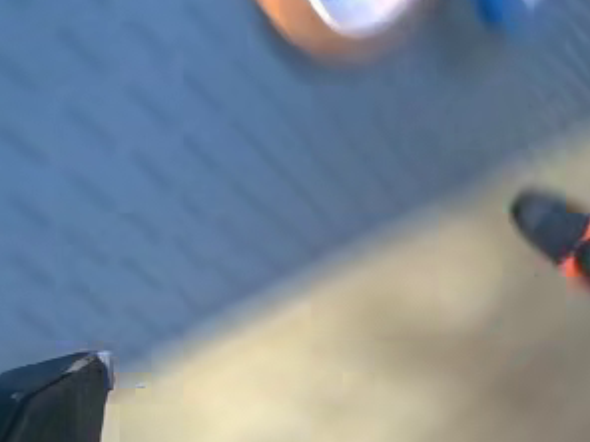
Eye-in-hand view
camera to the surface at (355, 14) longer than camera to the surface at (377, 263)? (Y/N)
N.
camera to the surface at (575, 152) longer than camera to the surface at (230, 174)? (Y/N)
Y.
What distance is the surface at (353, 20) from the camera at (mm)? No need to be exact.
321 mm.
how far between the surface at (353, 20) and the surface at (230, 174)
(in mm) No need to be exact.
78 mm.
